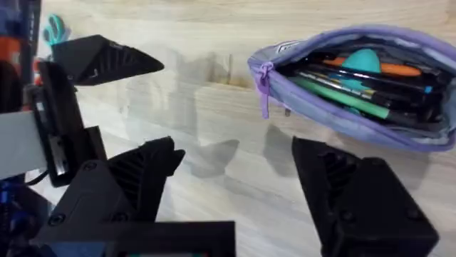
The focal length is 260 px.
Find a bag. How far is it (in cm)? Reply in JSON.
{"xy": [357, 78], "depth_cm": 27.6}
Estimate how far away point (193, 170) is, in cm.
43.5
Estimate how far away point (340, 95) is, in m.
0.28
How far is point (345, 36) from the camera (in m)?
0.23
